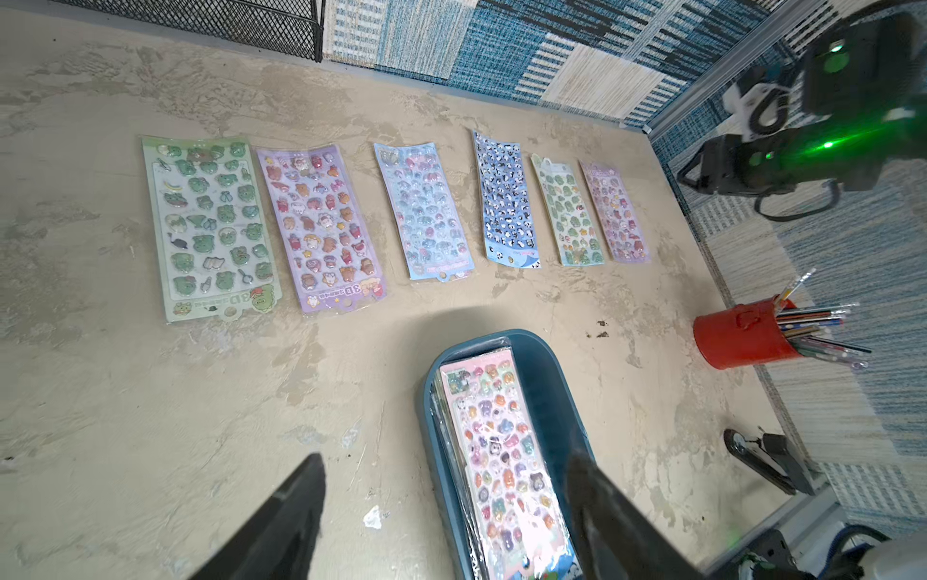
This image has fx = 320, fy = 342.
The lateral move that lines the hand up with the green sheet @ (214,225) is 23.7 centimetres left.
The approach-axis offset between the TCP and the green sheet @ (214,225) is 25.6 centimetres.
